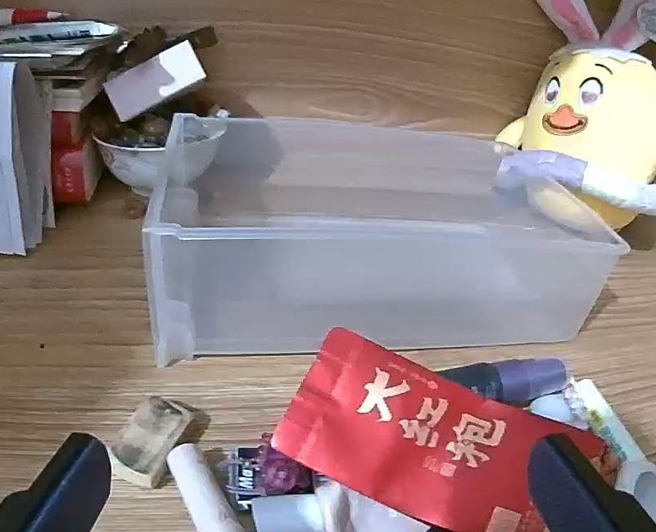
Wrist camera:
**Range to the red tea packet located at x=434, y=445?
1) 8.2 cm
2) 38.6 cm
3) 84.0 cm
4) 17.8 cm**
4

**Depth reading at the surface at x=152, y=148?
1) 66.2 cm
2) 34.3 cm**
2

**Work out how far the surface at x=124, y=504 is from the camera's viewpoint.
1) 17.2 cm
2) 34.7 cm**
1

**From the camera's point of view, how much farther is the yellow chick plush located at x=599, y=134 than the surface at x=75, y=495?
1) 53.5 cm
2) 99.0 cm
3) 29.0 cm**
3

